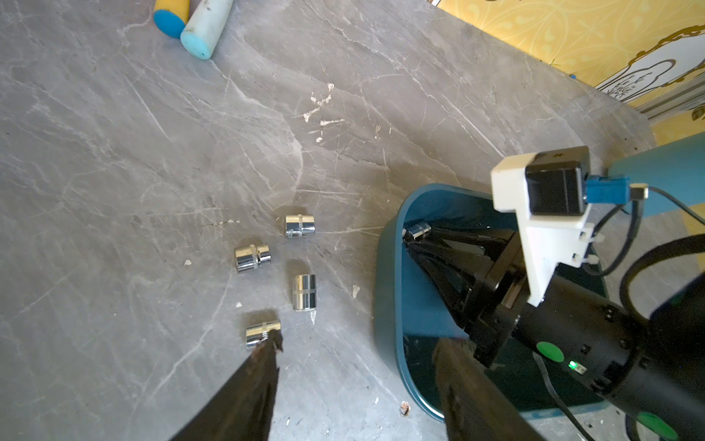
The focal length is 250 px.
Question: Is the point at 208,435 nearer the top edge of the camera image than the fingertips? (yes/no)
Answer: No.

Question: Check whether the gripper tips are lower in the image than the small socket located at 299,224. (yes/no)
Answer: Yes.

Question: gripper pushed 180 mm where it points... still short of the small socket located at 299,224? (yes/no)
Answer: No.

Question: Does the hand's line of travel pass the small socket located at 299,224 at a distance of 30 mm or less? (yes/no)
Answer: No.

